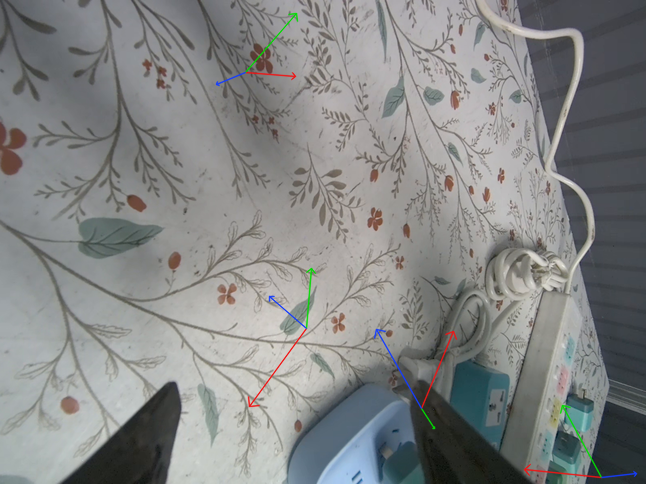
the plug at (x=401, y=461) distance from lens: 6.6in
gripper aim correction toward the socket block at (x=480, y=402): 7.2in to the right / 6.4in down
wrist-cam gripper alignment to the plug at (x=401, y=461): 2.6in to the right / 3.9in down
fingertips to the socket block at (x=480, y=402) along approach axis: 4.2in
